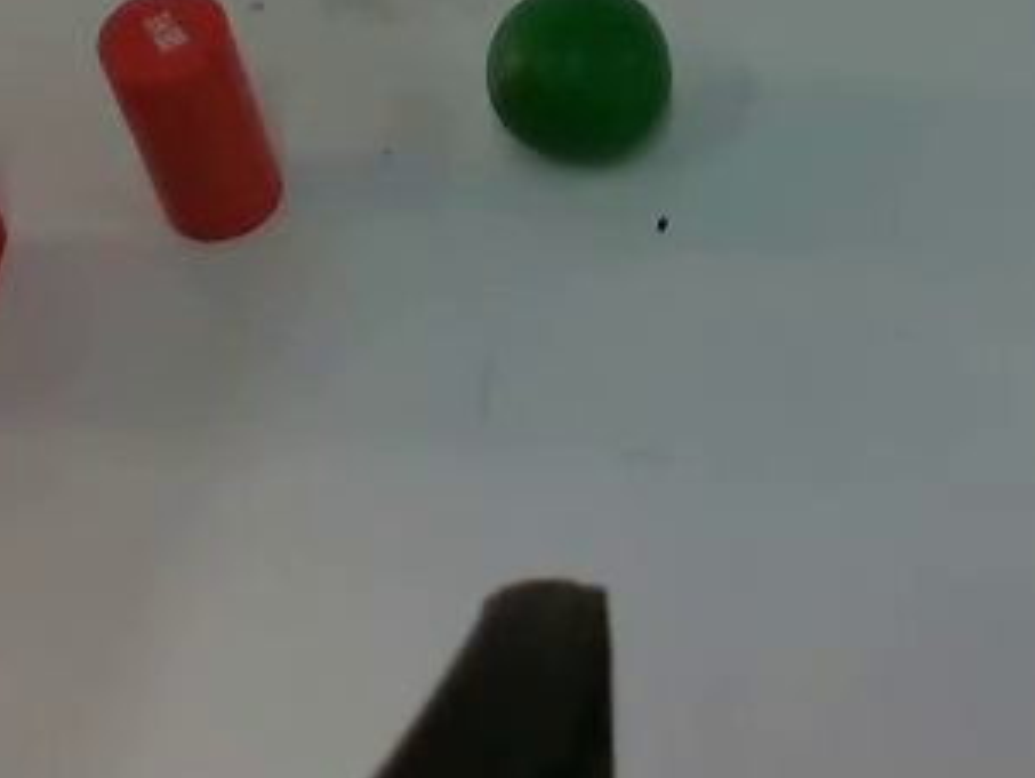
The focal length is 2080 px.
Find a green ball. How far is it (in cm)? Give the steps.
Location: (577, 49)
Endpoints: (488, 71), (670, 71)
Apparent size = 670 - 488 = 182 px
True size ≈ 4.3 cm
Distance = focal length · true size / apparent size = 2080 · 4.3 / 182 = 49.1 cm
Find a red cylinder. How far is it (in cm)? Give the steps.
Location: (173, 63)
Endpoints: (136, 137), (250, 89)
Apparent size = √((250 - 136)² + (137 - 89)²) = 124 px
True size ≈ 2.7 cm
Distance = focal length · true size / apparent size = 2080 · 2.7 / 124 = 45.3 cm
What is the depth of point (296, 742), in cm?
41.9
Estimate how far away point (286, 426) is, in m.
0.467
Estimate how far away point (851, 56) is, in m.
0.534
